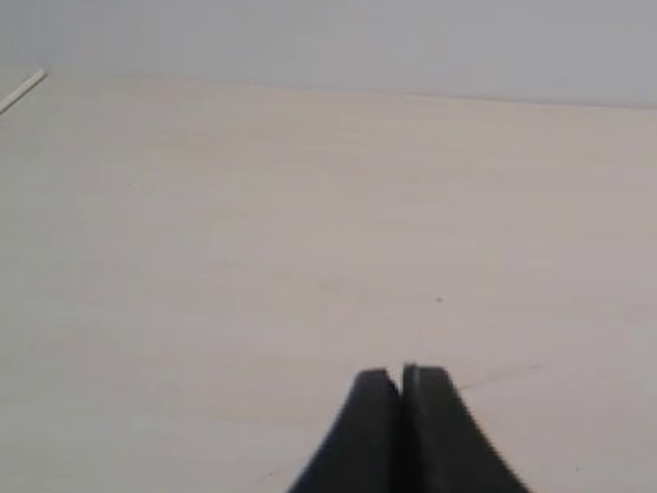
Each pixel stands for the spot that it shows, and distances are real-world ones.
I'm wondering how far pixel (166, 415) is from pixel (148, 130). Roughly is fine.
301 millimeters
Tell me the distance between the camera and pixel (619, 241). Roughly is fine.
490 millimeters
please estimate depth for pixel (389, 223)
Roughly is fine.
514 millimeters
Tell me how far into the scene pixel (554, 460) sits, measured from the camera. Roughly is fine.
353 millimeters
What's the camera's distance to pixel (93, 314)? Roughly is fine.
446 millimeters
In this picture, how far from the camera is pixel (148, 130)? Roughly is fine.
627 millimeters
